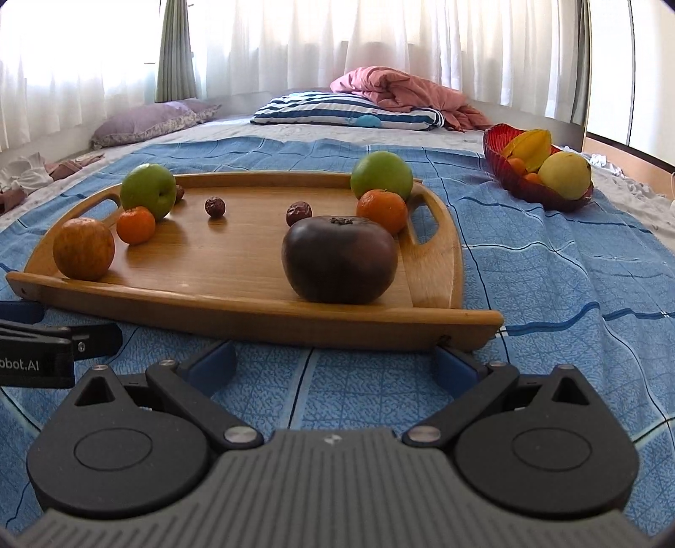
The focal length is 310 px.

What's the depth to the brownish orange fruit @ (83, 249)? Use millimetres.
166 millimetres
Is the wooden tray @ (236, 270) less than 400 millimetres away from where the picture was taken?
Yes
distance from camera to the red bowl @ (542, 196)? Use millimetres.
375 millimetres
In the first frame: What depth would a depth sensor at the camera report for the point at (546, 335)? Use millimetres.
157 millimetres
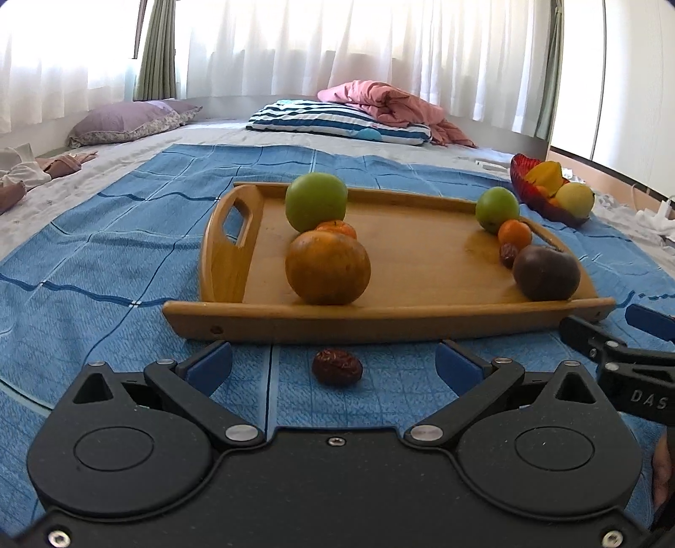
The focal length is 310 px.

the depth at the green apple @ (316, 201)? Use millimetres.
264 millimetres
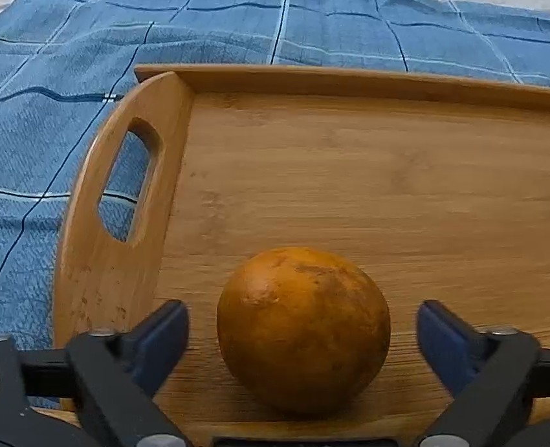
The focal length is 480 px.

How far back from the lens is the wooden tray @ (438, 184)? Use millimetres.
249 millimetres
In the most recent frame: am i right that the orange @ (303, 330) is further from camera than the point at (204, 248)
No
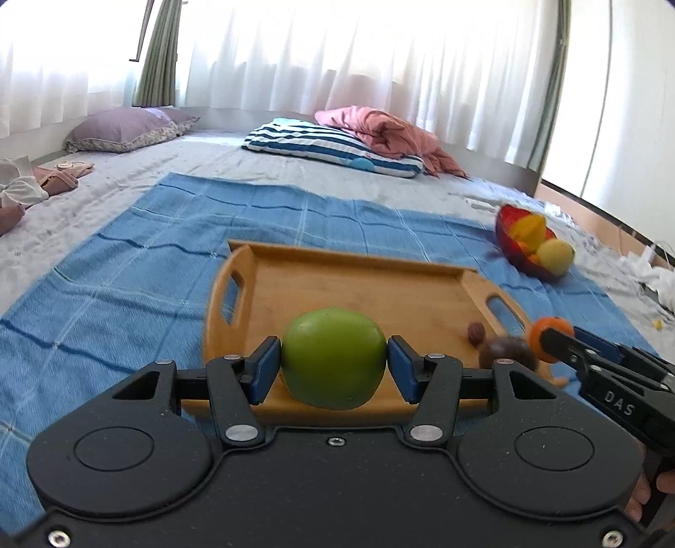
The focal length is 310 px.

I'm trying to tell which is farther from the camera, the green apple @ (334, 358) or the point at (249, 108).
The point at (249, 108)
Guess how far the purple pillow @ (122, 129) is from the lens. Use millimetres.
905 millimetres
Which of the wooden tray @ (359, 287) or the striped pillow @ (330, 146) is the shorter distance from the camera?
The wooden tray
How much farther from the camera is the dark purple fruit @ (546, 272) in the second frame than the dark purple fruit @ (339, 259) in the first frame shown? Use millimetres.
63 millimetres
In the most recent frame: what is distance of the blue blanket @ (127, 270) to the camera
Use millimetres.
326 millimetres
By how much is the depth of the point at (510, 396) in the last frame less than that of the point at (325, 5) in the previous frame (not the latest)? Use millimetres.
417 millimetres
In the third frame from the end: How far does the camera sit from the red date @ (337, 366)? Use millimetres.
151 millimetres
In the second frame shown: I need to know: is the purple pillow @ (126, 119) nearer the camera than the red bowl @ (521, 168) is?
No
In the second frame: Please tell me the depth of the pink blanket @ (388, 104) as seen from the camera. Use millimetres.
1068 millimetres
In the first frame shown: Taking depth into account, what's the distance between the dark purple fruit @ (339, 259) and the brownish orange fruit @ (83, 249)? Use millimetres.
177 millimetres
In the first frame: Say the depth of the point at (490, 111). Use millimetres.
1360 millimetres
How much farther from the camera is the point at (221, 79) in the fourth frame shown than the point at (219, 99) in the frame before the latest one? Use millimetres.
1089 millimetres
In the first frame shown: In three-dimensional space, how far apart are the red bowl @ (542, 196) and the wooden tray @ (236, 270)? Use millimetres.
417 millimetres
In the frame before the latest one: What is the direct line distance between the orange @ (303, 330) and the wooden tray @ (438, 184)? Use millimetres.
155 millimetres
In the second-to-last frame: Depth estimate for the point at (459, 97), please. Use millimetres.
319 millimetres
